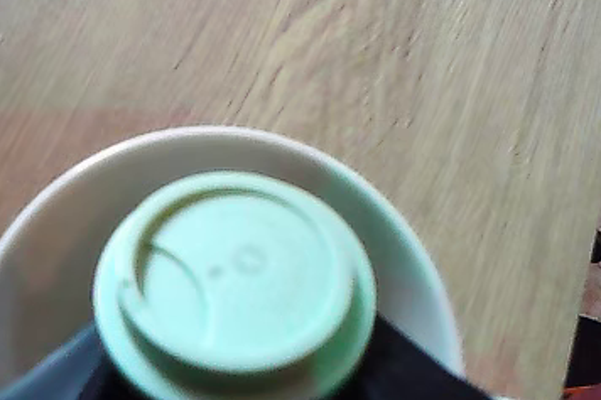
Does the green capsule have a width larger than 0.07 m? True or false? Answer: false
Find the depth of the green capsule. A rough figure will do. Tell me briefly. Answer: The green capsule sits 0.09 m from the camera.
